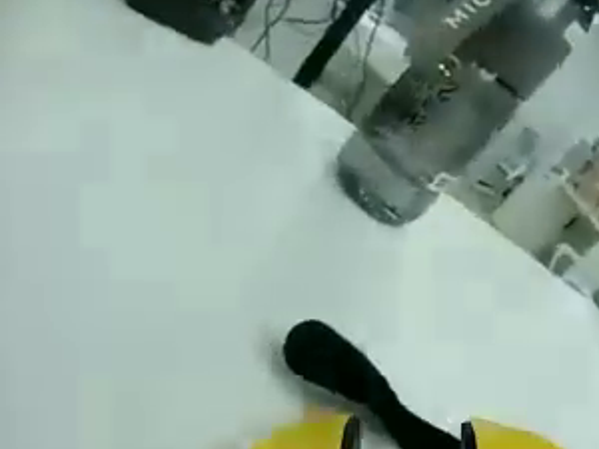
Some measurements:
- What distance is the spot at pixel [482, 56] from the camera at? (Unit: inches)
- 7.9in
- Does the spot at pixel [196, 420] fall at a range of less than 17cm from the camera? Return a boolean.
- true
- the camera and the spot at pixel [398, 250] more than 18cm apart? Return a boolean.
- true
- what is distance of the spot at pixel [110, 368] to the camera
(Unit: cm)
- 10.1cm
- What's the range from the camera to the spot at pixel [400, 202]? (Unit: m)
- 0.263m
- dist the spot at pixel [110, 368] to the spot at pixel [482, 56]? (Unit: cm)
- 22.1cm
